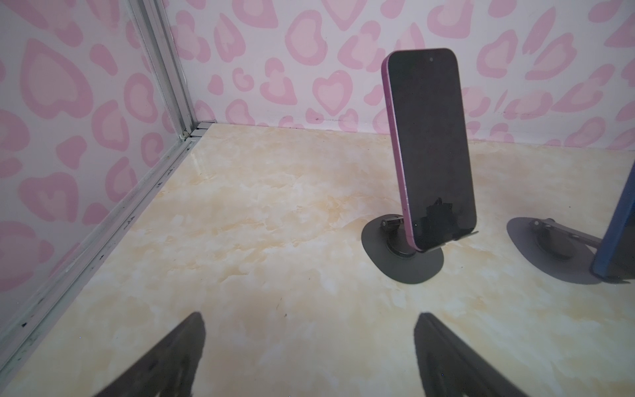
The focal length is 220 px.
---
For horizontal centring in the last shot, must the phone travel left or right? left
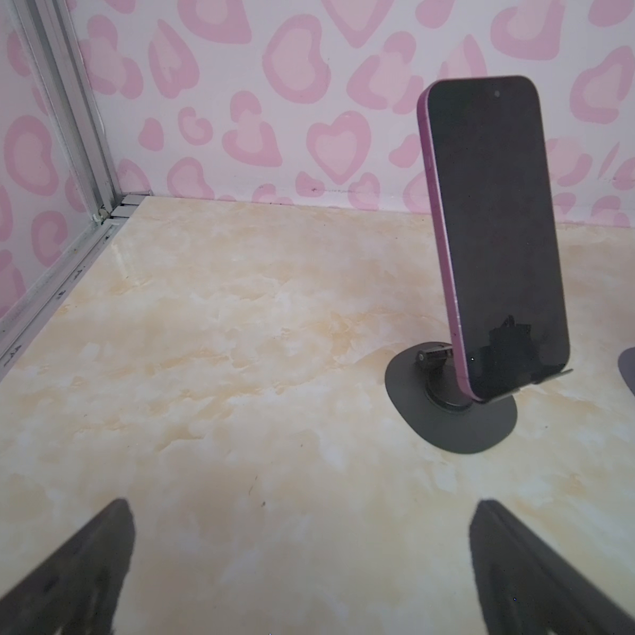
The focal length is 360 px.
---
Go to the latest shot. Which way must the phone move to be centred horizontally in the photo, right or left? left
